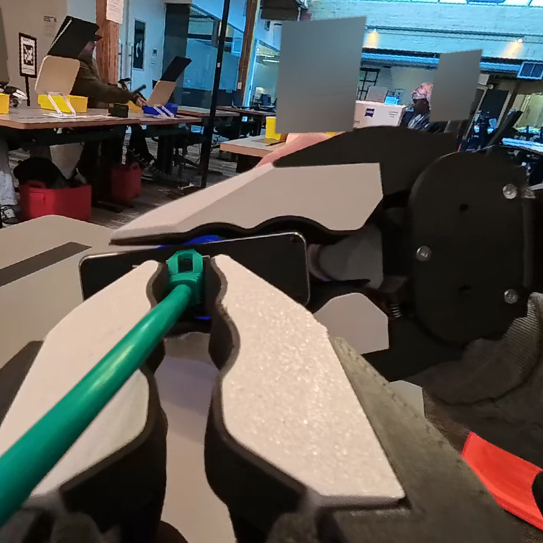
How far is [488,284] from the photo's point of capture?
18.4 centimetres

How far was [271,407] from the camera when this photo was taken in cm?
7.7

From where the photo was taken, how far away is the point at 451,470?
7.1 centimetres

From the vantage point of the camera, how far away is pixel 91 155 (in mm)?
3286

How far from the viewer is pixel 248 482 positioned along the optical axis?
6.7cm

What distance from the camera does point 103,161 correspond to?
333.9cm

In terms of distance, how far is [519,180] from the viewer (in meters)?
0.187

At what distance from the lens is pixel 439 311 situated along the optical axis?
0.177m

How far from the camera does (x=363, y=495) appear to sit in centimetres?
6.5

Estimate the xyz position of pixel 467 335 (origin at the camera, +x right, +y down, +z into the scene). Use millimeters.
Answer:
(73, 26, 182)
